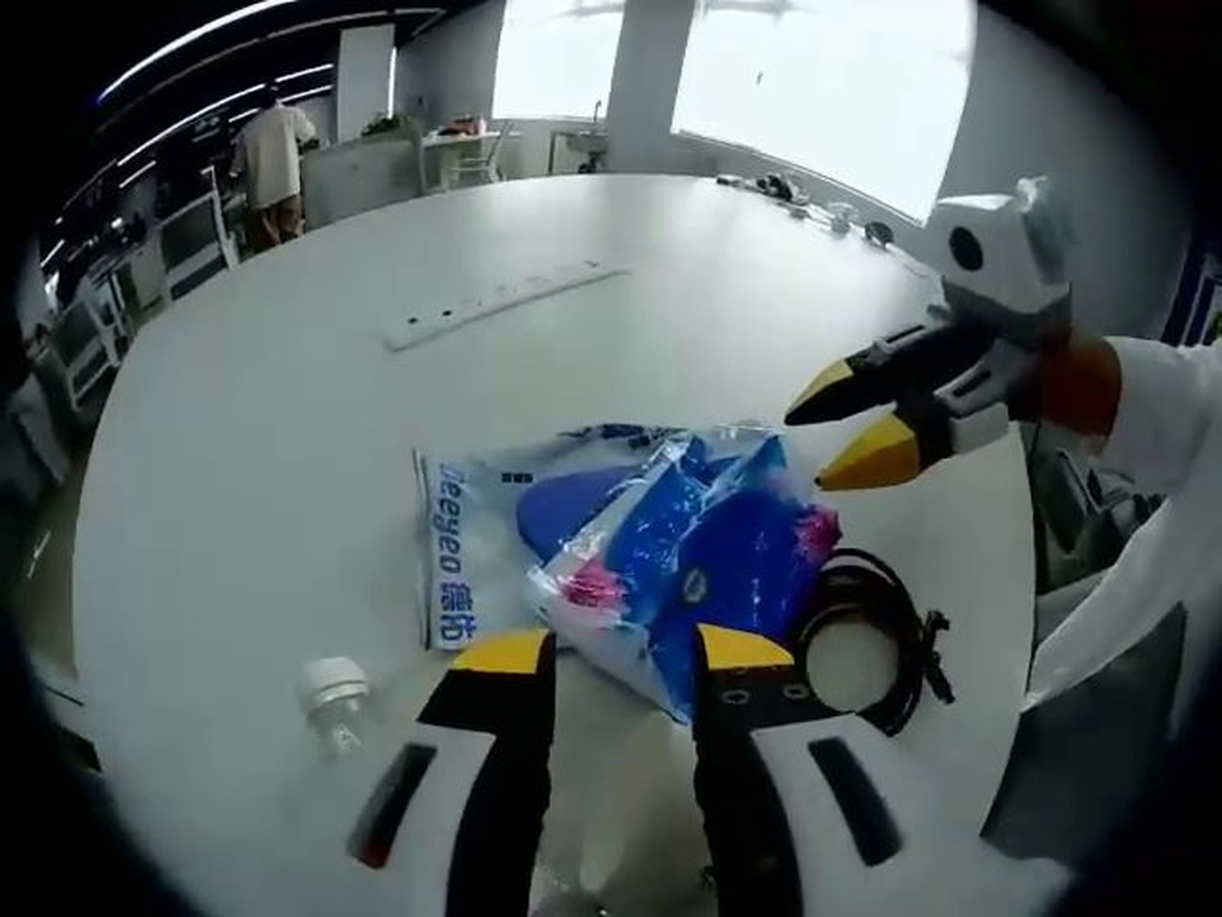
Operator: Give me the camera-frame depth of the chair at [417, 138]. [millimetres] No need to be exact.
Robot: about 927 mm
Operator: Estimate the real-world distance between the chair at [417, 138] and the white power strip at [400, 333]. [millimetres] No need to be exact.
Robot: about 1274 mm
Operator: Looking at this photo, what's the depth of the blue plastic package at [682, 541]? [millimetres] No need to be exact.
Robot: about 163 mm
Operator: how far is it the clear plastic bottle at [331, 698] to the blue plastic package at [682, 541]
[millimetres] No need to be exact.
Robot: about 154 mm
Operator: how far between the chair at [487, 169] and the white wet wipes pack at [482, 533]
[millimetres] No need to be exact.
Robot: about 2665 mm
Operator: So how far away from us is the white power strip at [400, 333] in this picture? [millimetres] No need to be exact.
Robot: about 308 mm
